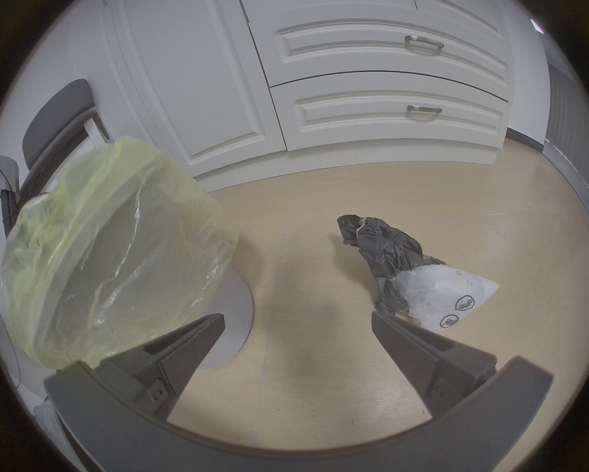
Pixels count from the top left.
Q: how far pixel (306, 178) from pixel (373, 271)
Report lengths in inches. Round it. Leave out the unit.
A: 15
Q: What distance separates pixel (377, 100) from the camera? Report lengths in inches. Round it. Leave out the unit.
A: 12
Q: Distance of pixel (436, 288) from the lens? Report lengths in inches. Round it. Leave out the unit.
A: 5
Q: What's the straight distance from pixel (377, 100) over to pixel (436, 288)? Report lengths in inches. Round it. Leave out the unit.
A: 17
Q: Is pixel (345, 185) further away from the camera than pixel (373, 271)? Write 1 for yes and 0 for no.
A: 1
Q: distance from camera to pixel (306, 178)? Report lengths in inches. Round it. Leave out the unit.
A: 18
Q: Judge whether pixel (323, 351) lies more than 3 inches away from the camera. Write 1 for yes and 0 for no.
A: 1
